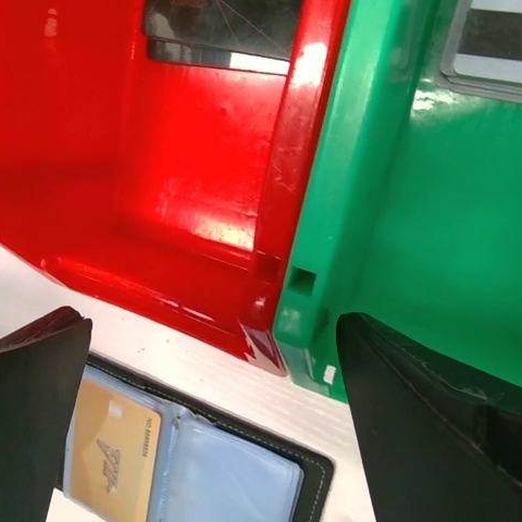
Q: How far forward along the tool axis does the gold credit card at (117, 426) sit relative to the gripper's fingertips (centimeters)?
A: 1.2 centimeters
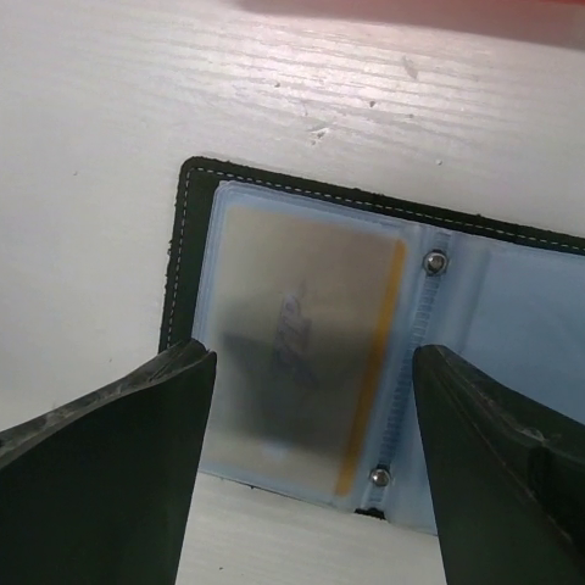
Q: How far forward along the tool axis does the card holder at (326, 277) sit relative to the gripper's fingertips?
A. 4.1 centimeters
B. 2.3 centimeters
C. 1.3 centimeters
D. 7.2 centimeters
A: B
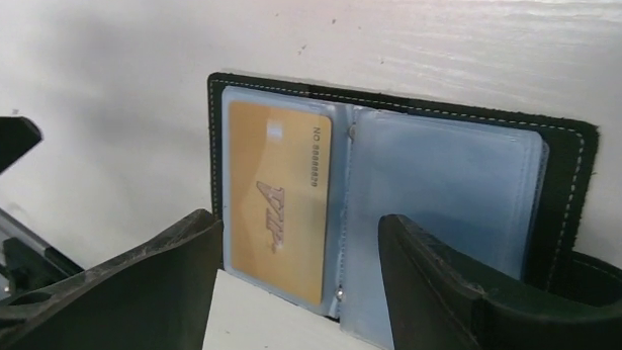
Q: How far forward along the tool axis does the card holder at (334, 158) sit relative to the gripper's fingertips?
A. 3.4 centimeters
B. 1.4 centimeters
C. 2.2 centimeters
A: A
